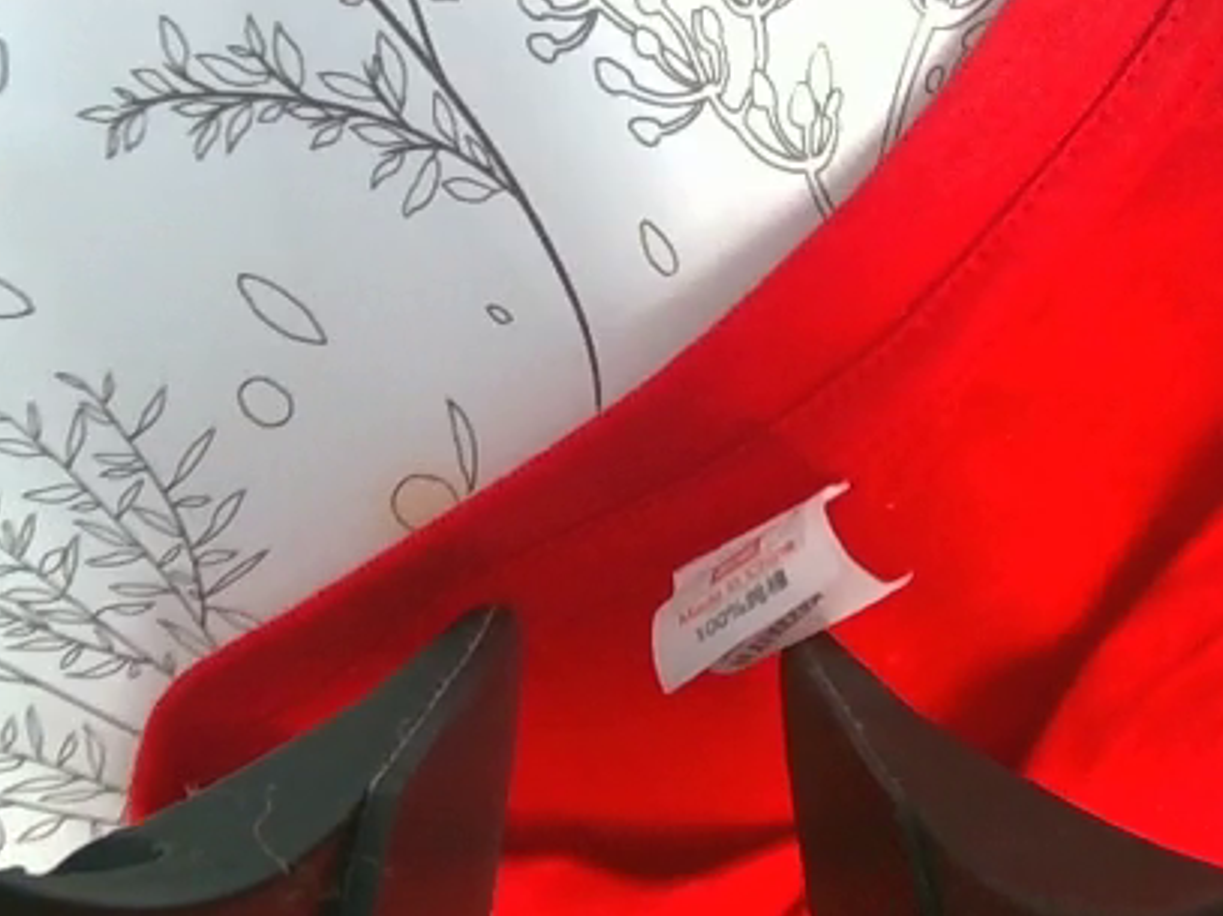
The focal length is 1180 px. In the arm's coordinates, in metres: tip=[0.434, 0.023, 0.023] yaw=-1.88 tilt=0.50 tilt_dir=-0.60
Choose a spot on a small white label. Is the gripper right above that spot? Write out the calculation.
Small white label: at (782, 581)
Going straight down, the gripper lands at: (636, 633)
Gap right in the image ≈ 0.017 m
Gap up in the image ≈ 0.011 m
Image right, in the arm's axes = (cos(yaw), sin(yaw)) = (cos(-1.88), sin(-1.88)) = (-0.304, -0.953)
Image up, in the arm's axes = (-sin(yaw), cos(yaw)) = (0.953, -0.304)
Move = gap right * image right + gap up * image up = 0.017 * (-0.304, -0.953) + 0.011 * (0.953, -0.304) = (0.005, -0.020) m
Goal = tip + move = (0.434, 0.023) + (0.005, -0.020) = (0.439, 0.003) m
Length of the move = sqrt(0.005^2 + (-0.020)^2) = 0.021 m
Lined up (within 0.02 m)? 0.021 >= 0.02, so no
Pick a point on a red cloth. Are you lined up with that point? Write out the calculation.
Red cloth: at (1209, 352)
Going straight down, the gripper lands at: (636, 633)
Gap right in the image ≈ 0.073 m
Gap up in the image ≈ 0.034 m
Image right, in the arm's axes = (cos(yaw), sin(yaw)) = (cos(-1.88), sin(-1.88)) = (-0.304, -0.953)
Image up, in the arm's axes = (-sin(yaw), cos(yaw)) = (0.953, -0.304)
Move = gap right * image right + gap up * image up = 0.073 * (-0.304, -0.953) + 0.034 * (0.953, -0.304) = (0.010, -0.080) m
Goal = tip + move = (0.434, 0.023) + (0.010, -0.080) = (0.444, -0.057) m
Length of the move = sqrt(0.010^2 + (-0.080)^2) = 0.081 m
Lined up (within 0.02 m)? 0.081 >= 0.02, so no
